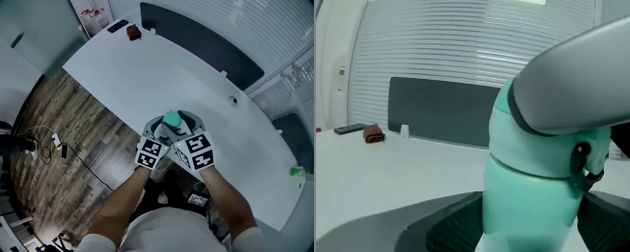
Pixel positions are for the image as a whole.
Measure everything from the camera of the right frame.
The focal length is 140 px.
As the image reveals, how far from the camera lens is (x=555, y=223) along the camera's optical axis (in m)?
0.06

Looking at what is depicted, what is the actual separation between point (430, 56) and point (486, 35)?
257 millimetres

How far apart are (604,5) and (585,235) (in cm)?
88.8

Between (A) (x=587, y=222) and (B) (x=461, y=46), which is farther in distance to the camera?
(B) (x=461, y=46)

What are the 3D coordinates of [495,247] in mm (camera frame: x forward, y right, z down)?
(82, 9, 81)

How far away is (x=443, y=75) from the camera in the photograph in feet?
2.08

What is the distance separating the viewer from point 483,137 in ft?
2.00

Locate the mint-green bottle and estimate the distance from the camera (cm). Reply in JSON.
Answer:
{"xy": [522, 226], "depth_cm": 6.5}

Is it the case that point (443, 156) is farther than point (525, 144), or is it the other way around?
point (443, 156)

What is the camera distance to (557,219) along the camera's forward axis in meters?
0.06

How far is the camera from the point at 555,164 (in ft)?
0.18

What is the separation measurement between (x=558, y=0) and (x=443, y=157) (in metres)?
0.81

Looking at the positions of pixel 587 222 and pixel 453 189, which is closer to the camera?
pixel 587 222

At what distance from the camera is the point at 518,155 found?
6.1 centimetres

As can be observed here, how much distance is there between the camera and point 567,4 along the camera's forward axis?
1.415 ft

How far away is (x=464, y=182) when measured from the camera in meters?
0.39

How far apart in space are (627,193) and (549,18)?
2.423 ft

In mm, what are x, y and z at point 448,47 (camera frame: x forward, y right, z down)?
(610, -119, -329)
